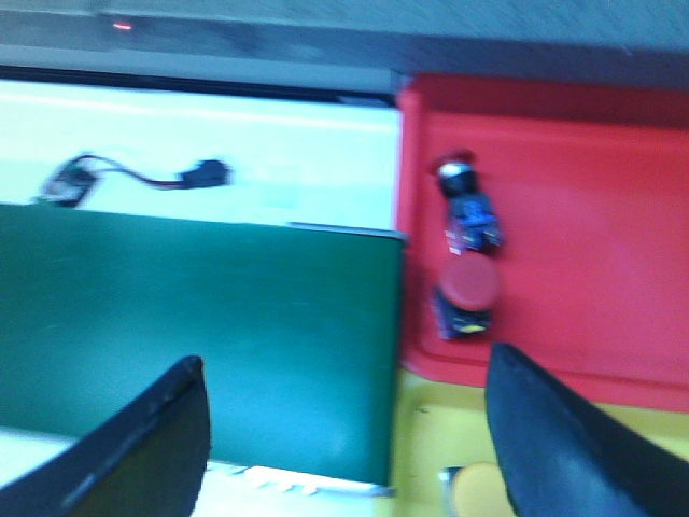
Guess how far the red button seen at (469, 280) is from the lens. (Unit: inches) 12.7 inches.
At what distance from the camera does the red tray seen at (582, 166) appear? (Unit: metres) About 0.435 metres from the camera.
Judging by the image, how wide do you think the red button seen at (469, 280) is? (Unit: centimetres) Approximately 3.5 centimetres.
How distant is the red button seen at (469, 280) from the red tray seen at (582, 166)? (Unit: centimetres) About 18.4 centimetres apart.
